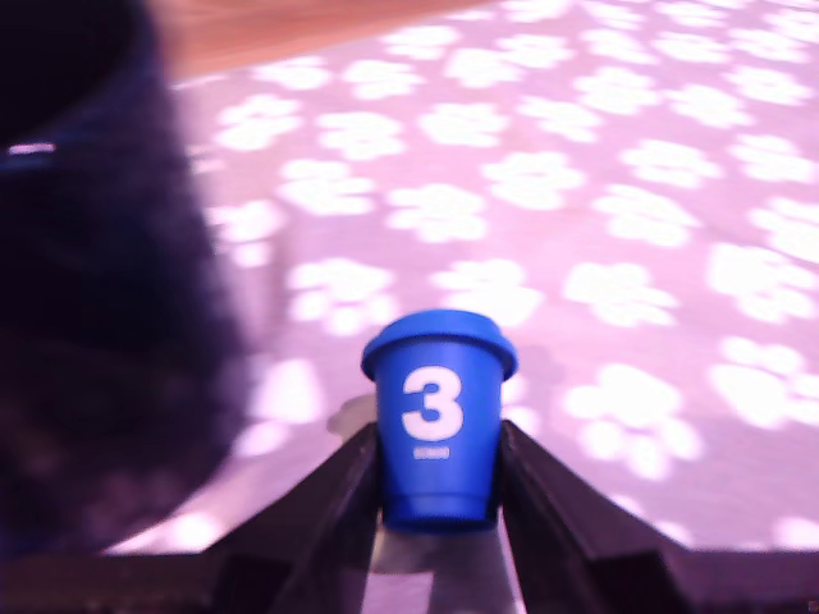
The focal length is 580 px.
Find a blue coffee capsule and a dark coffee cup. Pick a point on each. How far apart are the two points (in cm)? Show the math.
Blue coffee capsule: pixel (438, 436), depth ≈ 11.2 cm
Dark coffee cup: pixel (88, 255), depth ≈ 8.1 cm
Gap in the image plane ≈ 5.9 cm
Depth gap = 11.2 - 8.1 = 3.1 cm
Straight-line distance = sqrt(gap in the image plane^2 + depth gap^2) = sqrt(5.9^2 + 3.1^2) = 6.7 cm
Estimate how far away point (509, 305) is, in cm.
18.0
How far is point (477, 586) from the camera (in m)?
0.129
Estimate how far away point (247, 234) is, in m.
0.195
